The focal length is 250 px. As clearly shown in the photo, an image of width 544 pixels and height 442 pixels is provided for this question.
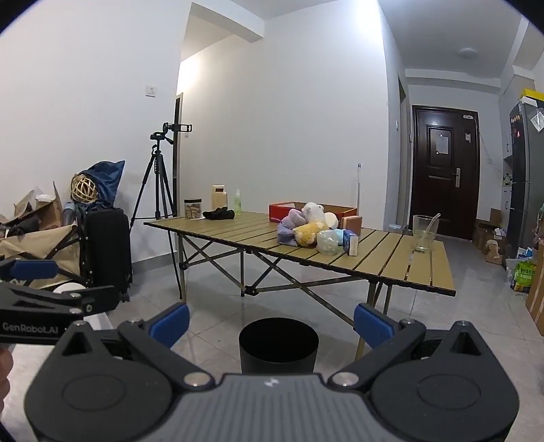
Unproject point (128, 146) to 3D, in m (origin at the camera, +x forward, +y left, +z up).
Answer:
(1.495, 1.025, 0.705)

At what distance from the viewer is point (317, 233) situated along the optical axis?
658 millimetres

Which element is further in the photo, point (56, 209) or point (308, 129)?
point (308, 129)

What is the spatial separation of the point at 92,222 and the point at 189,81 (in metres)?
3.154

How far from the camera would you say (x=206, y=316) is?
1249 millimetres

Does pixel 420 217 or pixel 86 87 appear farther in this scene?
pixel 86 87

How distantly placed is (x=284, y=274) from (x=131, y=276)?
105.8cm

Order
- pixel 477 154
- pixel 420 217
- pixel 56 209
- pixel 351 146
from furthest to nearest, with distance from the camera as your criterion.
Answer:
pixel 477 154
pixel 351 146
pixel 56 209
pixel 420 217

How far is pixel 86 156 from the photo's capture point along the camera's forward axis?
1.247 metres

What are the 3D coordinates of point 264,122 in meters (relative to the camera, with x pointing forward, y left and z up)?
(2.515, 0.088, 1.327)

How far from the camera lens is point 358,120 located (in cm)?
194.3

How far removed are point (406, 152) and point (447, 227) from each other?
1.440 meters

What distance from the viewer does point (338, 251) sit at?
0.662 metres

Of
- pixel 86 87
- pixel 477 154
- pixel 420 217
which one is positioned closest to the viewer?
pixel 420 217

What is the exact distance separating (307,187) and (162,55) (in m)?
1.802

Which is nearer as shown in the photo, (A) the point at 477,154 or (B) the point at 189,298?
(B) the point at 189,298

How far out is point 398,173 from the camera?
2.440m

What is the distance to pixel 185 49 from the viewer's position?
281.8cm

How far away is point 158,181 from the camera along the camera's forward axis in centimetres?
149.9

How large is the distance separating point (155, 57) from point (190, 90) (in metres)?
1.939

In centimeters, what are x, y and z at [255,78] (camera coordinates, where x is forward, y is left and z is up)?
(245.4, 19.5, 193.2)

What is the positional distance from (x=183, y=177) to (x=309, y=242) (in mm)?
3339

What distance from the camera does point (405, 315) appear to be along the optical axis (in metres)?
1.250
